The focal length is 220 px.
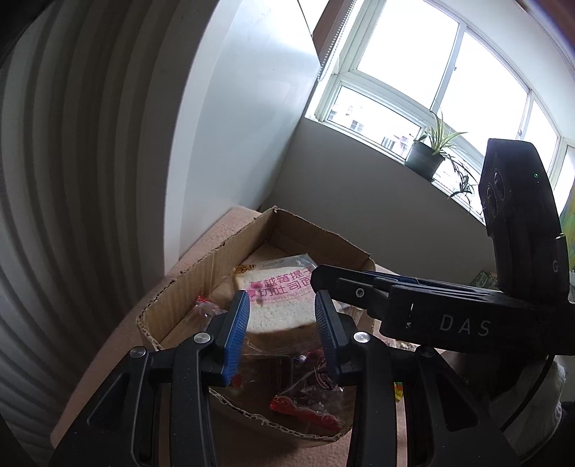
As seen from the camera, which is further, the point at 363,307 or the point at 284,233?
the point at 284,233

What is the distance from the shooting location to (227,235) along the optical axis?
34.9cm

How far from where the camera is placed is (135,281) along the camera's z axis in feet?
0.862

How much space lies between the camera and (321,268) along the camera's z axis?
0.420 ft

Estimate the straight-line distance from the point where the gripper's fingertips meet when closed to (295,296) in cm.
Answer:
6.4

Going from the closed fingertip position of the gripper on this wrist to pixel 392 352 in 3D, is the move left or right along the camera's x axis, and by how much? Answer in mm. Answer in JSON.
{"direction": "right", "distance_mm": 42}

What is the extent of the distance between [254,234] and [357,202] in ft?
2.021

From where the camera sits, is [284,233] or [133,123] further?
[284,233]

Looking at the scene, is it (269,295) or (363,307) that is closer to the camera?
(363,307)

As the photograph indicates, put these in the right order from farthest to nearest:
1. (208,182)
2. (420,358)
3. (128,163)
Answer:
(208,182)
(128,163)
(420,358)

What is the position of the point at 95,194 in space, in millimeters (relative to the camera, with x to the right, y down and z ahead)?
(-236, -55, 199)

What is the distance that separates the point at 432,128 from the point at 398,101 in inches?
27.16

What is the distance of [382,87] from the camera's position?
1114 millimetres

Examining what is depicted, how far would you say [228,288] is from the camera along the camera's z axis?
250mm

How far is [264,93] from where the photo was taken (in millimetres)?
299

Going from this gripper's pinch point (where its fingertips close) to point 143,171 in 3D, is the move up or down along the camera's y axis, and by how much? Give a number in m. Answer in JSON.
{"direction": "up", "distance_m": 0.096}

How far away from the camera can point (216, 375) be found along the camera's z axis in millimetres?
63

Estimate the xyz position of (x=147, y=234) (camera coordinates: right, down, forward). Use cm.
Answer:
(-14.6, -0.5, 20.5)

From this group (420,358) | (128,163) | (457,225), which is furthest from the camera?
(457,225)

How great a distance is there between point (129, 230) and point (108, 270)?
12.9cm

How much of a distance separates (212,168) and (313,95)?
605 mm

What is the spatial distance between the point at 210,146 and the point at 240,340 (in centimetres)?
21.6

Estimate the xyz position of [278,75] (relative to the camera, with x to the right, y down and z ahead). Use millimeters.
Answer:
(-8, -281, 306)

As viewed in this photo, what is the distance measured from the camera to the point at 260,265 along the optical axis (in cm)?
23.2

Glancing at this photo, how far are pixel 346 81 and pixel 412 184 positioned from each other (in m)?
0.942

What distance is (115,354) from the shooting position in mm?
143

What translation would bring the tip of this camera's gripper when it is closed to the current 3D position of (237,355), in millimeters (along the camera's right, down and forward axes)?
(-19, 14, -49)
